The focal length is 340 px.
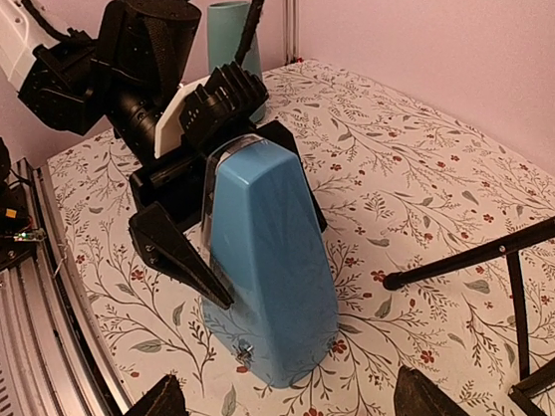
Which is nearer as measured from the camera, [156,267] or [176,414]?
[176,414]

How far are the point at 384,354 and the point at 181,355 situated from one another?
19.2 centimetres

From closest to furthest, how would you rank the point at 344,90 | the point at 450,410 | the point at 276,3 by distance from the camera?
the point at 450,410 → the point at 344,90 → the point at 276,3

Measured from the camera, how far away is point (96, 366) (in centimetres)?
28.7

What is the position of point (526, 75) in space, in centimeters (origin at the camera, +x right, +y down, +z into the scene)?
(44.1, -24.1, 46.0)

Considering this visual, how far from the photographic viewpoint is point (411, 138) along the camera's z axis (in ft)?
1.828

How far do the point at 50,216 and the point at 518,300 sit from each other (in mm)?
598

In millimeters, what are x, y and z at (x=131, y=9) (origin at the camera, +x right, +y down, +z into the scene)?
(-102, -137, 193)

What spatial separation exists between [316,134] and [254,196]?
16.32 inches

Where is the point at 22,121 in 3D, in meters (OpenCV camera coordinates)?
(-0.520, -0.179, 0.544)

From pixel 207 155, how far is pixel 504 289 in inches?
13.96

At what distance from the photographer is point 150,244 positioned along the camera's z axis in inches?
7.73

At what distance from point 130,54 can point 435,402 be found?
0.259 meters

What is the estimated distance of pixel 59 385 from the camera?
0.260m

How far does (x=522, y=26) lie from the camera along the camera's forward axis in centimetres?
42.0

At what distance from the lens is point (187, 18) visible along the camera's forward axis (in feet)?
0.683

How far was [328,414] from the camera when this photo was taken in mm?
250

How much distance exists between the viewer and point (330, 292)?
248 millimetres

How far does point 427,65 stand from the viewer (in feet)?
2.028

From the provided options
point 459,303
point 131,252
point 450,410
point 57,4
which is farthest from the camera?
point 57,4

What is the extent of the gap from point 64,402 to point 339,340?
28.0 cm

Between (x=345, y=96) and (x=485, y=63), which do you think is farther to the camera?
(x=345, y=96)

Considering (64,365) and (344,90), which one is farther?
(344,90)
